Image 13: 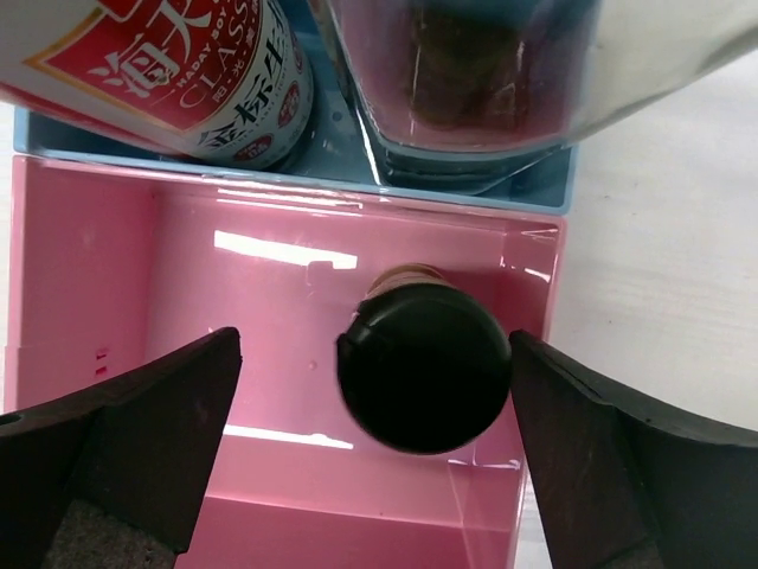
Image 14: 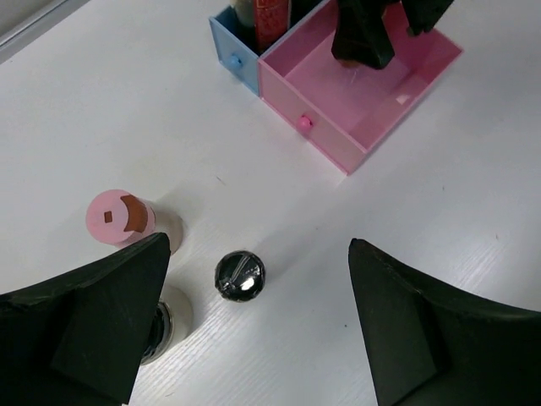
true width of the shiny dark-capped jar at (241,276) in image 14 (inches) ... 1.6
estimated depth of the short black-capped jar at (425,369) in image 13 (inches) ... 4.2
